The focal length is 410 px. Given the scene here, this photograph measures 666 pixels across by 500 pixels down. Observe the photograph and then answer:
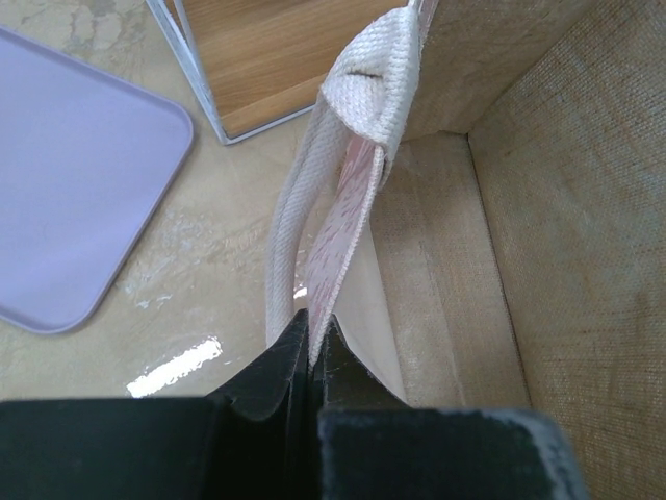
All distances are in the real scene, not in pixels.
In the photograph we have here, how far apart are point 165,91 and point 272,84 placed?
0.100m

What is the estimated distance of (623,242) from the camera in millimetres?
237

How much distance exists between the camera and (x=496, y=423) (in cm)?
3.3

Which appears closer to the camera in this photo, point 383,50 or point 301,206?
point 383,50

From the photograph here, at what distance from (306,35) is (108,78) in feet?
0.621

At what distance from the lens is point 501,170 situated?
1.112 feet

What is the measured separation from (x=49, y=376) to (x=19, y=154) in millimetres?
191

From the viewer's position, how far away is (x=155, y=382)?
0.315m

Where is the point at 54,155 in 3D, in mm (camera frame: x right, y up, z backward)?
(-248, 85, -349)

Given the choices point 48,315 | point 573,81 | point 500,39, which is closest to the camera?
point 500,39

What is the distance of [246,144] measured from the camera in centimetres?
37.3

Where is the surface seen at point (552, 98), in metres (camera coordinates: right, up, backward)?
(0.150, 0.109, -0.284)

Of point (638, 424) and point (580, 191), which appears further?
point (580, 191)

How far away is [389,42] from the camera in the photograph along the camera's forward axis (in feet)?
0.341

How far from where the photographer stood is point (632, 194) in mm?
242

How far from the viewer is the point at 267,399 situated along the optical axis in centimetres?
7.7

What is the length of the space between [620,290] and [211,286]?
295 mm

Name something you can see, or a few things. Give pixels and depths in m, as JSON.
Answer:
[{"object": "lilac tray", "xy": [73, 177], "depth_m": 0.346}]
